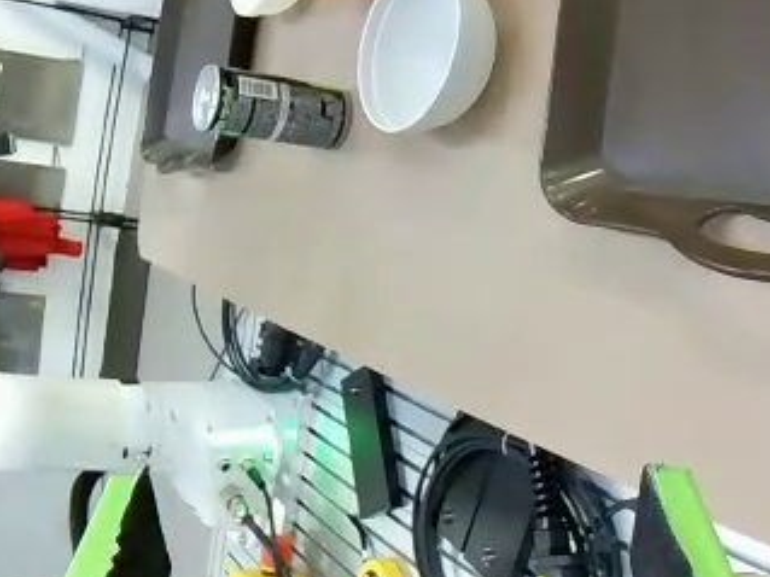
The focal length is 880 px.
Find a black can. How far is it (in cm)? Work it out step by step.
Position in the image: (237, 105)
Edge pixels: (193, 96), (347, 124)
Apparent size = sqrt((347 - 193)**2 + (124 - 96)**2) = 157 px
Actual size ~ 12.2 cm
Distance from the camera = focal length * actual size / apparent size = 880 * 12.2 / 157 = 68.4 cm
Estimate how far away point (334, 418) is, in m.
0.947
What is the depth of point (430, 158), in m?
0.585
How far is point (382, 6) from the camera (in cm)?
57.0
